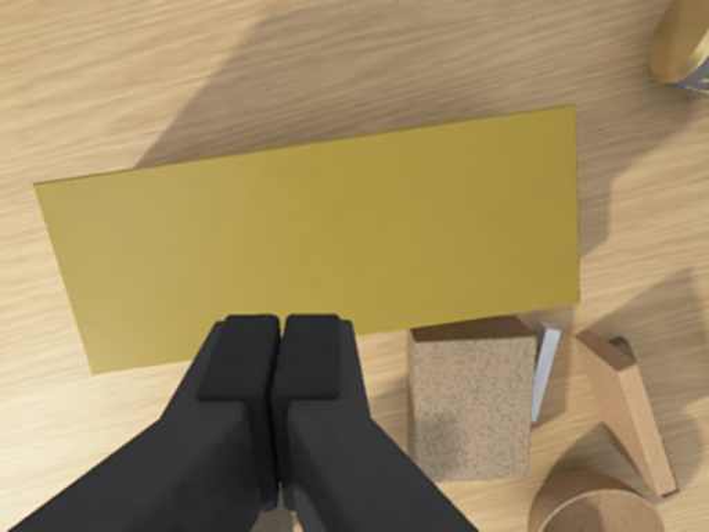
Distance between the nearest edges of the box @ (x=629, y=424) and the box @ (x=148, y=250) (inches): 3 inches
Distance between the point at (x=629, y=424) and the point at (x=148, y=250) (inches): 11 inches
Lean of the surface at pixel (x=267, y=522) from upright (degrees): 0 deg
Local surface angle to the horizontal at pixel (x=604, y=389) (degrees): 90 deg
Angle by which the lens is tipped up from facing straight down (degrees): 15 deg
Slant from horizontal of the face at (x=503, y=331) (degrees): 89 deg
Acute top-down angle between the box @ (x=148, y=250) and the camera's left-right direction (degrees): 8 deg
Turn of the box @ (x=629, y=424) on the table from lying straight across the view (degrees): 66 deg
